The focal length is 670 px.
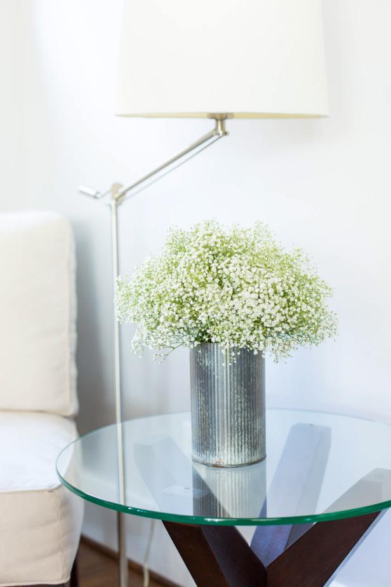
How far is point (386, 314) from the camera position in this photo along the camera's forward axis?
118 centimetres

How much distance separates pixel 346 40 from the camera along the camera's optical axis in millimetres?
1201

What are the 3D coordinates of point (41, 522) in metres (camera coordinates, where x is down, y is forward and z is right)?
(0.38, 1.12, -0.26)

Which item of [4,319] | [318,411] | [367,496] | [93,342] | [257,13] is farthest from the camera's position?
[93,342]

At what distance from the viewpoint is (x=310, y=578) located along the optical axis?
0.93m

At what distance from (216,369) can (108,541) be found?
3.52ft

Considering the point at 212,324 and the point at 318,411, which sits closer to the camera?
the point at 212,324

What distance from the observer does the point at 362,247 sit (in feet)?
3.97

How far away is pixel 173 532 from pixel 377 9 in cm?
91

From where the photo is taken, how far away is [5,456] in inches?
46.9

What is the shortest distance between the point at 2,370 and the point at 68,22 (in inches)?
37.4

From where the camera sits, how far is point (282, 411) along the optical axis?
1.27 m

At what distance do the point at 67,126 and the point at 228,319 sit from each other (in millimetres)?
1139

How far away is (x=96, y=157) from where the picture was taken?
1.77 meters

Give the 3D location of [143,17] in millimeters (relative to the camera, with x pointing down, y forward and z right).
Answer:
(-436, 1062, -82)

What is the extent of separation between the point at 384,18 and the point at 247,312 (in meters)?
0.60

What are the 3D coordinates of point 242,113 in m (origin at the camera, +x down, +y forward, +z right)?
(-0.29, 1.10, 0.08)

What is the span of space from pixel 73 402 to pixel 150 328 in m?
0.64

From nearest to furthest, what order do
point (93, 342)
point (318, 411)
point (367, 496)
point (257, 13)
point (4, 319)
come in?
1. point (367, 496)
2. point (257, 13)
3. point (318, 411)
4. point (4, 319)
5. point (93, 342)

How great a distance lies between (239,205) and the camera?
55.8 inches

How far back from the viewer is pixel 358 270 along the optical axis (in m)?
1.22

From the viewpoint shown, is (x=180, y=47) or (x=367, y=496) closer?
(x=367, y=496)

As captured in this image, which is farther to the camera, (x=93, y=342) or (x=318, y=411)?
(x=93, y=342)
